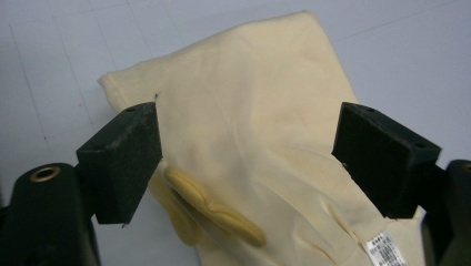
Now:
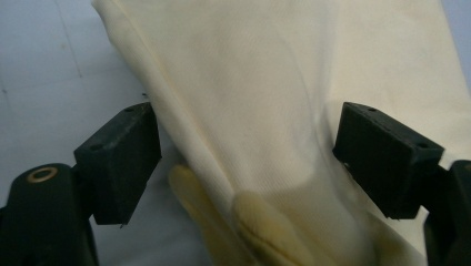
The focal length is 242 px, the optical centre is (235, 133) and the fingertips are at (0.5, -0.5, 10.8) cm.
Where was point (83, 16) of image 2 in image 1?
[92, 83]
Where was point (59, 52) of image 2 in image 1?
[78, 109]
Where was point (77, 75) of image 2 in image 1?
[89, 123]
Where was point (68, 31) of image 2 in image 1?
[83, 95]
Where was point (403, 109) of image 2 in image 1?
[310, 122]
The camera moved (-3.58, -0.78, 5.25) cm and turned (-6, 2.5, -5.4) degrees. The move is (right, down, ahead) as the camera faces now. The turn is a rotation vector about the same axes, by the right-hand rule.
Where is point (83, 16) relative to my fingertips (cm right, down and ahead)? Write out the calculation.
Same point in image 1: (92, 83)
Lens distortion: small, but the parallax is too slight for a reliable depth
Estimated depth ~ 12.0 cm
Right of the camera = (x - centre x) * depth / focal length = (83 - 235) * 12.0 / 242 = -7.5 cm
Down from the camera = (y - centre y) * depth / focal length = (16 - 133) * 12.0 / 242 = -5.8 cm
From the fingertips = (right, down, depth) - fingertips = (-7.5, -5.8, 12.0) - (0.5, -0.5, 10.8) = (-8.0, -5.3, 1.2) cm
Between the fingers? no
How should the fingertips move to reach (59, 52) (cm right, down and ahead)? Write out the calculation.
Same point in image 1: (78, 109)
Lens distortion: small
Without the rotation = (78, 109) rotated by (6, -2.5, 5.4) degrees = (64, 66)
Shift in y = 66 - 52 = 14 px
Pixels from centre = 66 - 133 = -67 px
Depth = (focal length * move down - pixels from centre * move ahead) / shift = (242 * (-0.78) - (-67) * 5.25) / 14 = (-188.76 - (-351.75)) / 14 = 162.99 / 14 = 11.6 cm
Right of the camera ~ -8.6 cm
Down from the camera ~ -3.9 cm
From the fingertips = (right, down, depth) - fingertips = (-8.6, -3.9, 11.6) - (0.5, -0.5, 10.8) = (-9.1, -3.4, 0.8) cm
Between the fingers? no
